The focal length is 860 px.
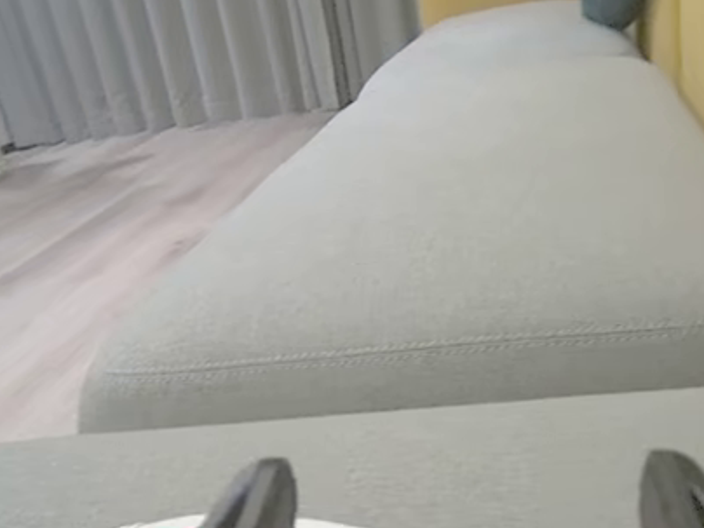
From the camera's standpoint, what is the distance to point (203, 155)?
333.6cm

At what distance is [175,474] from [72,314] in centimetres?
154.6

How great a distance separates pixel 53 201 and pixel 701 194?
2599 millimetres

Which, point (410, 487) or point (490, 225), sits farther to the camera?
point (490, 225)

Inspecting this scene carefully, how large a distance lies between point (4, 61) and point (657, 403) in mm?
4198

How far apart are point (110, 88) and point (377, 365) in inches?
146.94

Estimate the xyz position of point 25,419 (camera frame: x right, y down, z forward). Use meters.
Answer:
(-0.515, 0.249, 1.404)

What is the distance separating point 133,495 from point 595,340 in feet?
1.020

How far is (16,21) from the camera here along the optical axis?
406.7 centimetres

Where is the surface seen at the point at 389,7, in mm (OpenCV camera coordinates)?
(165, -1023, 3717)

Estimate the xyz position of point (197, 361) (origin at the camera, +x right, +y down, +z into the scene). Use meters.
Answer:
(-0.109, 0.071, 0.629)

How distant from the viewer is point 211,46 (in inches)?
154.02

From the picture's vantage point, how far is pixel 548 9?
235.9 centimetres

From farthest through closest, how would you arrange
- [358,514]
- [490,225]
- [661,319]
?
[490,225], [661,319], [358,514]

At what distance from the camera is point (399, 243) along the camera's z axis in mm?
695

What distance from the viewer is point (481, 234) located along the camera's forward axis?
0.675 meters

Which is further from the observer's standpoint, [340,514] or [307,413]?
[307,413]

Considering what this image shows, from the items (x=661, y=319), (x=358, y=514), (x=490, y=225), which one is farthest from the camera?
(x=490, y=225)

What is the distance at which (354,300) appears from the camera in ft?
2.074

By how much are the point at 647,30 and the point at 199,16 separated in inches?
99.52

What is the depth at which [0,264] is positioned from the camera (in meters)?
2.367

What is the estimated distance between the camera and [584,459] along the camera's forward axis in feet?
1.100
